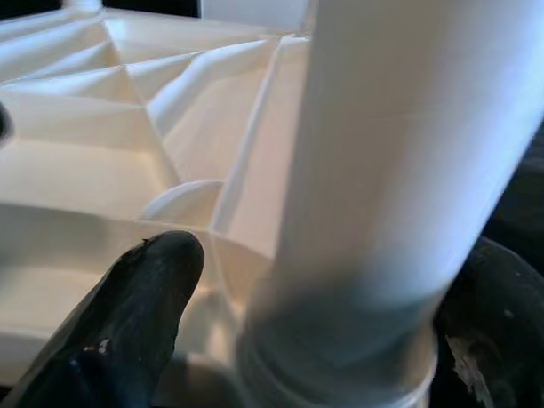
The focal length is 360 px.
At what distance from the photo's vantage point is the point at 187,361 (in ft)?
0.322

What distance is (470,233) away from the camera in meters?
0.065

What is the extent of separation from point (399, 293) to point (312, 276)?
0.64 inches

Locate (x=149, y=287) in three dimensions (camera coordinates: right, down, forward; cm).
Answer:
(-2.4, 1.6, 7.1)

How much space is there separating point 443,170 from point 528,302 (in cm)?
2.9

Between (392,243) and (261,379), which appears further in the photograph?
(261,379)

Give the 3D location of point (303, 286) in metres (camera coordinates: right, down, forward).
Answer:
(0.006, 0.016, 0.071)

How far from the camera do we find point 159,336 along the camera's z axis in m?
0.072

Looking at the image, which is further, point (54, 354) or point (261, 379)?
point (261, 379)

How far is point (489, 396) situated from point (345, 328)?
0.095ft

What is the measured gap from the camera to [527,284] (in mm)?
63

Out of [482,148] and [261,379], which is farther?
[261,379]

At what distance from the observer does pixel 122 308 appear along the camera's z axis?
6.5 cm

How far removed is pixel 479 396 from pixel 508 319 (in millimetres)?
18

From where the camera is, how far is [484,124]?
0.173 ft

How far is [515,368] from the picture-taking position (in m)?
0.062

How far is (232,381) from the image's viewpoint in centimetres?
9.6

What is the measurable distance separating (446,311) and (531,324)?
15 millimetres

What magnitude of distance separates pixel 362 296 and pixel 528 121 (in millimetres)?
39

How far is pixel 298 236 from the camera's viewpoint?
0.226ft

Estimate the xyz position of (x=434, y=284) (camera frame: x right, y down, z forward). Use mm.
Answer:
(31, 15, 67)
